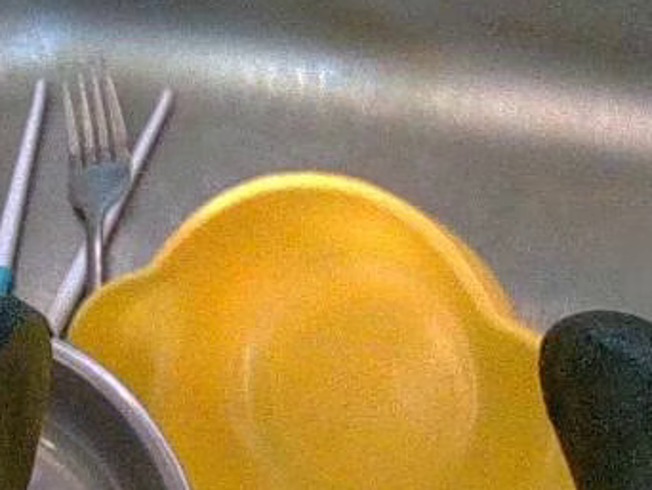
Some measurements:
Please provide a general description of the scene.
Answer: Several kitchen items rest on a brushed metal surface that resembles the inside of a sink. Tableware and slender utensils are gathered toward the left and centre, while the right side of the surface is mostly clear. Two dark gripper fingers intrude from the lower edges of the view.
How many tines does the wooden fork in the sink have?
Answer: The fork is metal, with four tines.
Tell me the distance from the camera to the yellow bowl located at (330,393).
Answer: 202 millimetres
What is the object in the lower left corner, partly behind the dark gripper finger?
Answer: A round metal vessel with a shiny rim.
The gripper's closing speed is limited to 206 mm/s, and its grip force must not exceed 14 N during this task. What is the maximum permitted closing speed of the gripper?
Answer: The maximum permitted closing speed is 206 mm/s.
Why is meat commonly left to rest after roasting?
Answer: Resting allows the juices to redistribute, so that the meat remains moist when it is carved.
